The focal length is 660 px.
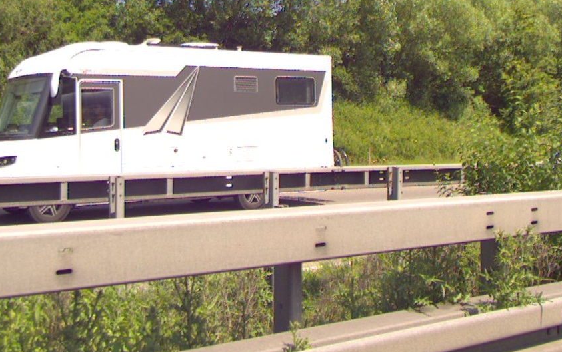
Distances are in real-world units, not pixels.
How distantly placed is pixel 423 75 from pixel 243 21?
11.9m

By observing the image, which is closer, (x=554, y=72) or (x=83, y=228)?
(x=83, y=228)

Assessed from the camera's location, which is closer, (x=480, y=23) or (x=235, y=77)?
(x=235, y=77)

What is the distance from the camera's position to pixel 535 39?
138 ft

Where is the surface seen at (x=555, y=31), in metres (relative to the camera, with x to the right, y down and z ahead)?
(16.82, -8.67, 42.91)

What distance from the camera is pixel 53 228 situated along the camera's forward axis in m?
9.01

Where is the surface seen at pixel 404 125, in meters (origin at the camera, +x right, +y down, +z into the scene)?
(6.08, -2.48, 34.07)

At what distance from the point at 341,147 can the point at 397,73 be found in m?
25.8

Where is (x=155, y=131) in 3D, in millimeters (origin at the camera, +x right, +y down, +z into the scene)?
(-2195, -737, 11289)

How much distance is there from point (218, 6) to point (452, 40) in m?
18.8

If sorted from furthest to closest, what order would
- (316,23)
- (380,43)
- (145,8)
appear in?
(380,43) > (316,23) > (145,8)

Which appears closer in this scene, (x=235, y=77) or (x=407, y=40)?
(x=235, y=77)

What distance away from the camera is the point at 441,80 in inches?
1577

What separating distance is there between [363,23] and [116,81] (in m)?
27.6

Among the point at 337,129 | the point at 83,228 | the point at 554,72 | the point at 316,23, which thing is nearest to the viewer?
the point at 83,228

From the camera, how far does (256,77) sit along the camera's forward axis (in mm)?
12608

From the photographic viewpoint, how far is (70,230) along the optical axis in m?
8.95

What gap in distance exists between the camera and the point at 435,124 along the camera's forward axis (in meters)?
36.5

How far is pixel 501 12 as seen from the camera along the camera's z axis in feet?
137

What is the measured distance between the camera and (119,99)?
35.7 ft

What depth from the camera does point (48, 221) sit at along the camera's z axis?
383 inches

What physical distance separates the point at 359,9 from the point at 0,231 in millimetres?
28388

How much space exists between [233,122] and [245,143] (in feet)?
1.59
